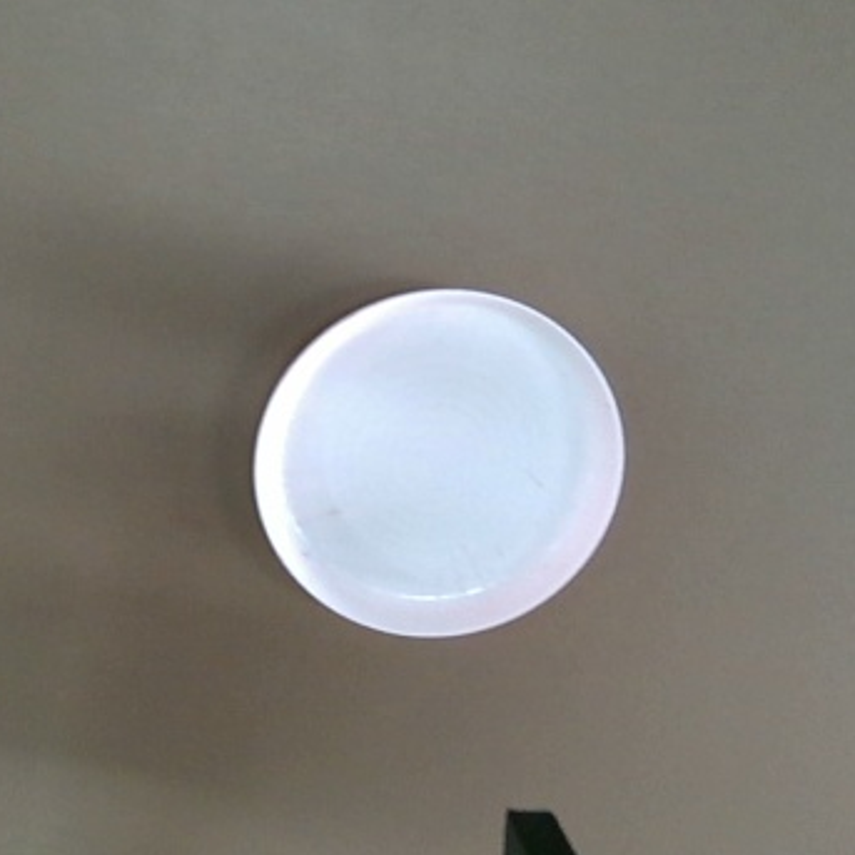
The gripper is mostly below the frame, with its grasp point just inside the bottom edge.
**Question:** How much should the claw move across and up or down to aim at the plate at (439,452)?
[a] left 9 centimetres / down 3 centimetres [b] right 9 centimetres / up 3 centimetres [c] right 9 centimetres / down 3 centimetres [d] left 9 centimetres / up 3 centimetres
**Answer:** [b]

**Question:** How far forward until the jaws are level with the plate at (439,452)?
[a] 61 centimetres [b] 34 centimetres
**Answer:** [b]

